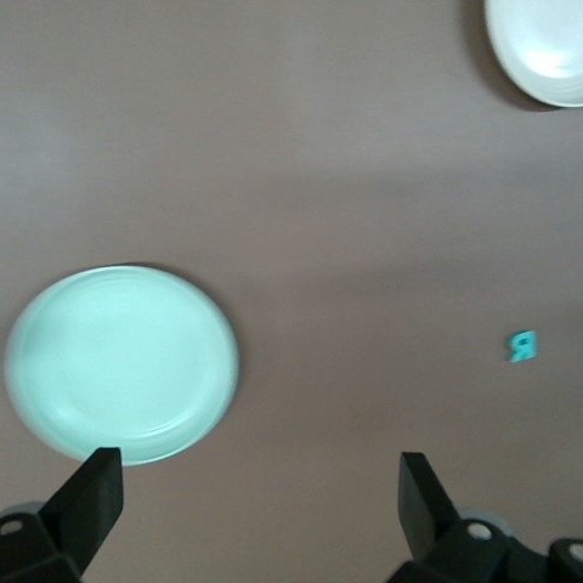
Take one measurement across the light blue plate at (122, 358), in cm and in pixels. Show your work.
Actual size ≈ 20.6 cm
Edge pixels: (5, 365), (237, 365)
Apparent size = 237 - 5 = 232 px
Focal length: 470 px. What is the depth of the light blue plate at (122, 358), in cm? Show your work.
Depth = focal length * actual size / apparent size = 470 * 20.6 / 232 = 41.7 cm
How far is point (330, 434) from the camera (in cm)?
52.6
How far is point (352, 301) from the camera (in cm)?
49.2
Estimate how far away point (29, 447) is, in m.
0.466
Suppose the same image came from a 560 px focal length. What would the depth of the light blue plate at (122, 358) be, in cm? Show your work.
Depth = focal length * actual size / apparent size = 560 * 20.6 / 232 = 49.7 cm
